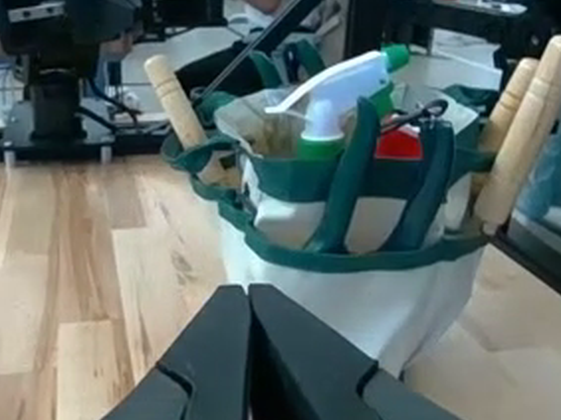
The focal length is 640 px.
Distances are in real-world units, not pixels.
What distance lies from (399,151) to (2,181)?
0.45m

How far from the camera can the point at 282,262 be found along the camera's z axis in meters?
0.31

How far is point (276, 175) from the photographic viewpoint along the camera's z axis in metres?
0.30

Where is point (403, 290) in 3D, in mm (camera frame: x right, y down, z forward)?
(57, 38, 318)

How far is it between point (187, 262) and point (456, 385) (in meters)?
0.21

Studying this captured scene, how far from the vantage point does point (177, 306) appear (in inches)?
16.89

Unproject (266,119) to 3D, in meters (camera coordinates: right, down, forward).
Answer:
(-0.008, -0.045, 0.323)

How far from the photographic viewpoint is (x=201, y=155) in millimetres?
348

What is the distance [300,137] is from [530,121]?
0.363 ft

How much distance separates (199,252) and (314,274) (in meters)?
0.21

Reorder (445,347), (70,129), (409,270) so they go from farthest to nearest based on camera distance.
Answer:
(70,129)
(445,347)
(409,270)

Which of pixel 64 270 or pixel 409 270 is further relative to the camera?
pixel 64 270

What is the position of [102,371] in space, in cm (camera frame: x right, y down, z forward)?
(-10.3, 9.3, 35.9)

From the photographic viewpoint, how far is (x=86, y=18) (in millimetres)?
523

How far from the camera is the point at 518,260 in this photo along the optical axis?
0.52 m

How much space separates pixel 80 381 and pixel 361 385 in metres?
0.31

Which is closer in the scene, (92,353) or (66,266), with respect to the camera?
(92,353)

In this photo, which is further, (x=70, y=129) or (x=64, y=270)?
(x=70, y=129)

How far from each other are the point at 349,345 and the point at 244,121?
0.818 ft

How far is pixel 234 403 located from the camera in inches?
2.63

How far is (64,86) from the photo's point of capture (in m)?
0.68

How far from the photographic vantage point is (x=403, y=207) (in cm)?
31.2

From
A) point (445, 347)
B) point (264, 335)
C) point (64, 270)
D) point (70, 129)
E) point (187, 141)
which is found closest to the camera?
point (264, 335)
